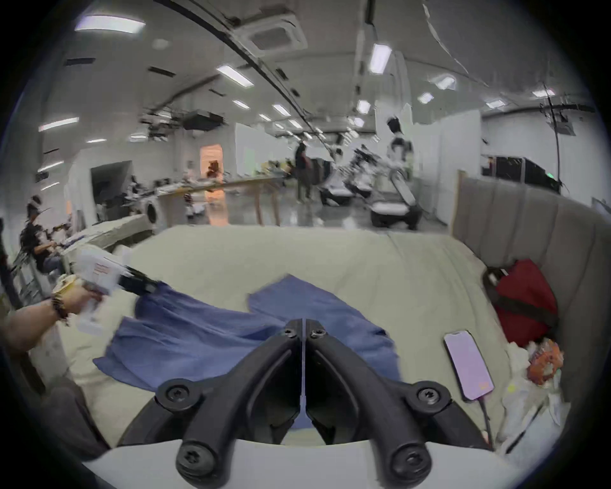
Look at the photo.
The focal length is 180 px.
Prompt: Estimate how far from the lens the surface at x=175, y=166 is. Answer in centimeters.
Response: ~598.9 cm

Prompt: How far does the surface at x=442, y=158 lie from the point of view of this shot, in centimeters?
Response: ~215.5 cm

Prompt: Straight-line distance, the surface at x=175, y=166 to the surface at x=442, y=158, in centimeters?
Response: ~894.8 cm

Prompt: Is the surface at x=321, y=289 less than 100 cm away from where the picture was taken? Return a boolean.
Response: True

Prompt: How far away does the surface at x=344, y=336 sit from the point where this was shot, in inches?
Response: ~12.4 in

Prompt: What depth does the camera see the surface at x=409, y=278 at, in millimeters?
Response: ~493 mm

